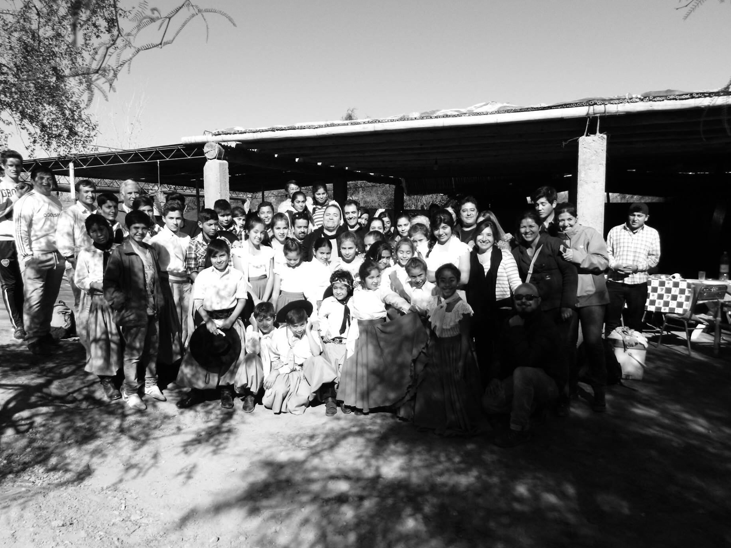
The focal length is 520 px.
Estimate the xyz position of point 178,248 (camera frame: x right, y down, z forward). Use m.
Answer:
(-1.83, -0.26, 5.12)

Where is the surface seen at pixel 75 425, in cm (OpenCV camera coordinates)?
(-246, 128, 441)

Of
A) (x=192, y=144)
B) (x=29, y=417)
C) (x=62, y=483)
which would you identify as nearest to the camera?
(x=62, y=483)

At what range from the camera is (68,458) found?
4.01 m

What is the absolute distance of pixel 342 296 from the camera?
490 cm

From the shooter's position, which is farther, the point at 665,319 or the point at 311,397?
the point at 665,319

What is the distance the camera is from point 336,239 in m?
5.89

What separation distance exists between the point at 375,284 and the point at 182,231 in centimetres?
215

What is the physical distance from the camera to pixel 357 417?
4.71 m

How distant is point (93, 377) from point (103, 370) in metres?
0.69

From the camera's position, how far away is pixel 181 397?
5045mm

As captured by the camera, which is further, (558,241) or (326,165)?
(326,165)

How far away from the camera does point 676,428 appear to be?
14.6ft

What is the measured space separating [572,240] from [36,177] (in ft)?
17.5

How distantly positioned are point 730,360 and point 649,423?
2.81 metres

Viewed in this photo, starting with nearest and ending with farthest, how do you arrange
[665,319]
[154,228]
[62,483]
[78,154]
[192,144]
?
[62,483] < [154,228] < [665,319] < [192,144] < [78,154]

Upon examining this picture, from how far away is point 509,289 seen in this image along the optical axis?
4.72 metres

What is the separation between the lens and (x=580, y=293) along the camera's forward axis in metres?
4.79

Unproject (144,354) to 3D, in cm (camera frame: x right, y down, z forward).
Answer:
(-205, 75, 483)

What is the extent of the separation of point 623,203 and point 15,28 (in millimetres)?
13813

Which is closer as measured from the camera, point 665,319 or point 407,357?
point 407,357

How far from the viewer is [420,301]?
489 centimetres

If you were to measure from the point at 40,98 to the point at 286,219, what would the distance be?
99.4 inches
